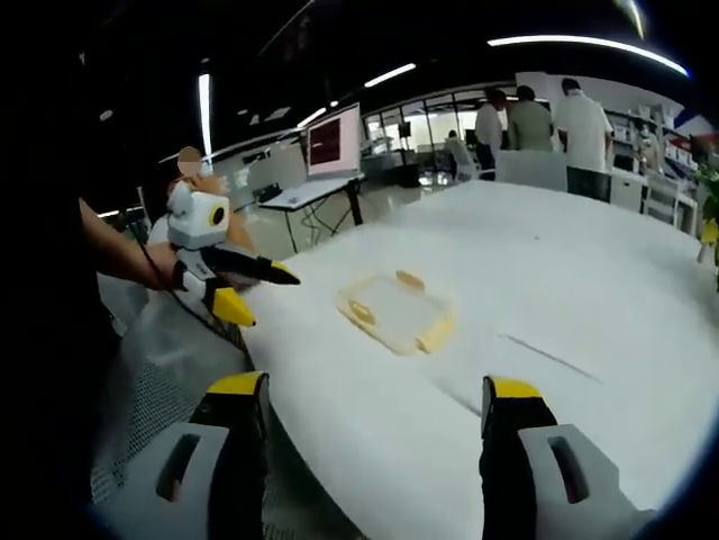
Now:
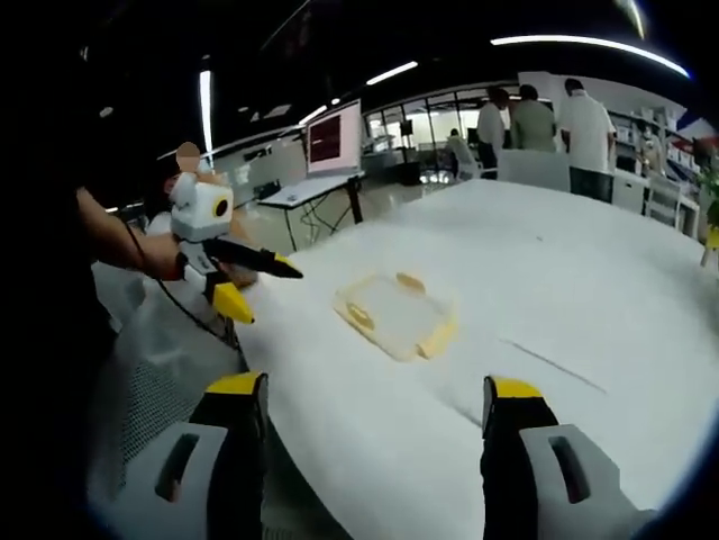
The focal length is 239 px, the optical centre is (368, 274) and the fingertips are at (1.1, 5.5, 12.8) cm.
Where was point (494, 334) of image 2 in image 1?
[493, 330]
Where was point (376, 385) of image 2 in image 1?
[378, 378]
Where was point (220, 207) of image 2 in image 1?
[217, 215]
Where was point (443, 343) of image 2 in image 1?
[442, 338]
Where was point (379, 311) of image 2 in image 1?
[379, 308]
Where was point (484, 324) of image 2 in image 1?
[482, 320]
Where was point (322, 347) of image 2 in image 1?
[325, 344]
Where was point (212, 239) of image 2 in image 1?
[210, 247]
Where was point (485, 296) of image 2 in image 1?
[483, 293]
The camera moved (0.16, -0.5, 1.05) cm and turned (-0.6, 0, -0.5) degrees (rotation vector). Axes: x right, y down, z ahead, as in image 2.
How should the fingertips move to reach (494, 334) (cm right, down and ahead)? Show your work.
Same point in image 1: (493, 330)
Lens distortion: too large to triangulate
Estimated depth ≈ 26.3 cm
Right of the camera ≈ 15.9 cm
Down from the camera ≈ 7.6 cm
From the fingertips = (right, down, depth) − fingertips = (15.9, 7.6, 26.3) − (1.1, 5.5, 12.8) = (14.8, 2.1, 13.5) cm
Between the fingers? no
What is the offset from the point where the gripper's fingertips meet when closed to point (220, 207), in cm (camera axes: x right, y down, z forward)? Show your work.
Same point in image 1: (217, 215)
Lens distortion: too large to triangulate
Estimated depth ≈ 24.1 cm
Right of the camera ≈ -17.9 cm
Down from the camera ≈ -8.1 cm
From the fingertips = (right, down, depth) − fingertips = (-17.9, -8.1, 24.1) − (1.1, 5.5, 12.8) = (-19.0, -13.6, 11.3) cm
Between the fingers? no
